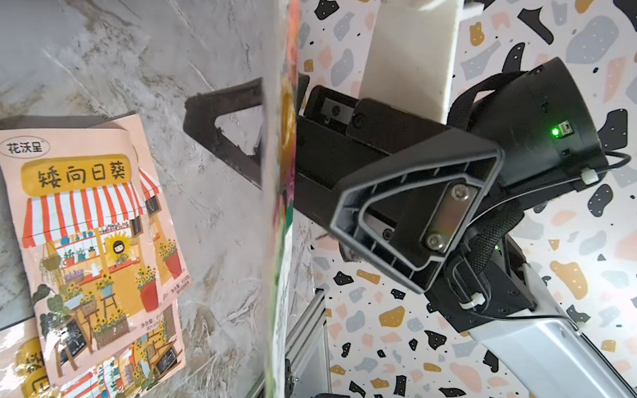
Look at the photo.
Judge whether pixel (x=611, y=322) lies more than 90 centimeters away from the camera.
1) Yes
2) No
2) No
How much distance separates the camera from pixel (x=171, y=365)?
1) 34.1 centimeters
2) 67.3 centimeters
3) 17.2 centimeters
1) 34.1 centimeters
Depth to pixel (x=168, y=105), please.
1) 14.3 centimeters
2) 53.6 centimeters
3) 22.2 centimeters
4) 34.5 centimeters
4) 34.5 centimeters
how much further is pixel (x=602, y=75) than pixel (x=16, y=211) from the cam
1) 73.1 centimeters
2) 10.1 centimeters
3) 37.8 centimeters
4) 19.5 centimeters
3) 37.8 centimeters
